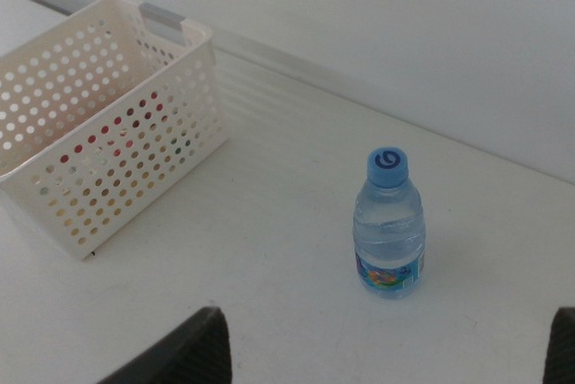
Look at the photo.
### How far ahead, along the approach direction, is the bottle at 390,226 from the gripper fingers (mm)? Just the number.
293

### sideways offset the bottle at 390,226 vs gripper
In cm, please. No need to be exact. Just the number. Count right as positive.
+2

